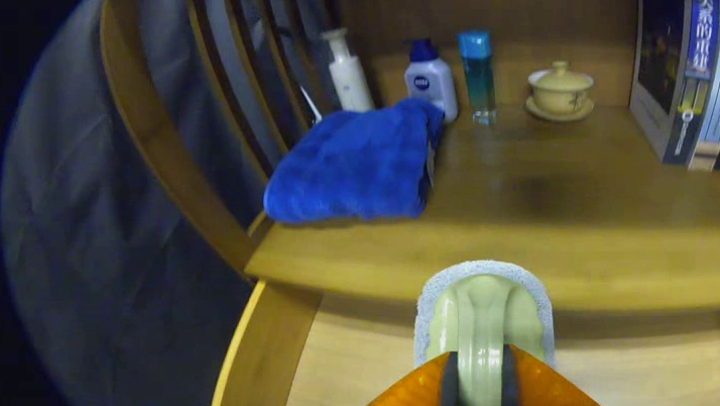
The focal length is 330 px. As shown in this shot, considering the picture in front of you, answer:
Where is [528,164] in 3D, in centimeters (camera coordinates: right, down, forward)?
(17.7, -5.1, 31.8)

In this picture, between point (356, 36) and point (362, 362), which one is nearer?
point (362, 362)

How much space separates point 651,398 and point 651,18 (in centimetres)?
47.9

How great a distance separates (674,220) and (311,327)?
1.358ft

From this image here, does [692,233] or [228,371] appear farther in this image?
[228,371]

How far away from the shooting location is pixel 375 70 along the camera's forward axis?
496 millimetres

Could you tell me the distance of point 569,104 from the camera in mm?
330

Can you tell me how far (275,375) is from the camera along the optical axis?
31.5cm

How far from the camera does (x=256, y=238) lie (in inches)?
13.89

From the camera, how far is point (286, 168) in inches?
13.28

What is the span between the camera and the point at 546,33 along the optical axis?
1.121ft

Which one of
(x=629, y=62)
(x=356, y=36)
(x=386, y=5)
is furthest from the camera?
(x=356, y=36)

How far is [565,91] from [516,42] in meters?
0.122

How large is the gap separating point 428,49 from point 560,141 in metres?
0.213

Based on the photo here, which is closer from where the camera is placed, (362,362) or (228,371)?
(228,371)

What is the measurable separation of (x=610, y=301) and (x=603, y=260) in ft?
0.139

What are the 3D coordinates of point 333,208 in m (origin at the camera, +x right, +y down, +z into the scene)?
(-0.025, 0.006, 0.307)

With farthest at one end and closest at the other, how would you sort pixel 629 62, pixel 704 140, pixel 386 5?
pixel 386 5 > pixel 629 62 > pixel 704 140

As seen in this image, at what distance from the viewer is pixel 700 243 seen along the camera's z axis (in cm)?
15.7

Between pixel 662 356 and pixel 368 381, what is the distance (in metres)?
0.300

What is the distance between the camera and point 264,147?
1.266ft

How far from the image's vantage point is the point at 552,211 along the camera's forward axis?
252 mm

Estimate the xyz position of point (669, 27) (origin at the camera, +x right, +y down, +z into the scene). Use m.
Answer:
(0.278, -0.224, 0.175)
